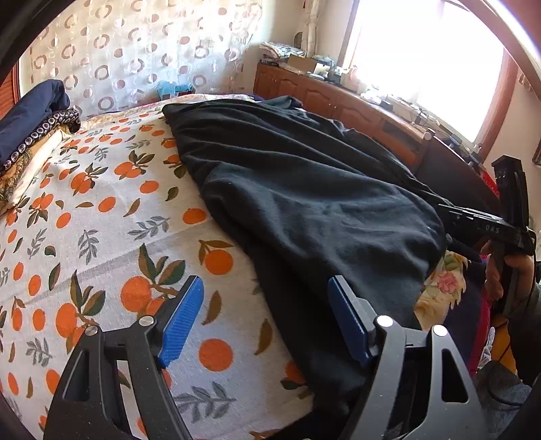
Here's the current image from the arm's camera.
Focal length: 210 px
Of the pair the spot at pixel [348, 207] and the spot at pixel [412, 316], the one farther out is the spot at pixel [348, 207].
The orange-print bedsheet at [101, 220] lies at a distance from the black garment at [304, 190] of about 7.4 inches.
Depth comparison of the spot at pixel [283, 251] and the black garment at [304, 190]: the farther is the black garment at [304, 190].
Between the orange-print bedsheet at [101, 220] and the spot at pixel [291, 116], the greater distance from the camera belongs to the spot at pixel [291, 116].
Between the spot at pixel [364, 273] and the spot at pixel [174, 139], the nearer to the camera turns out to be the spot at pixel [364, 273].
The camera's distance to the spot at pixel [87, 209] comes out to 5.8 inches.
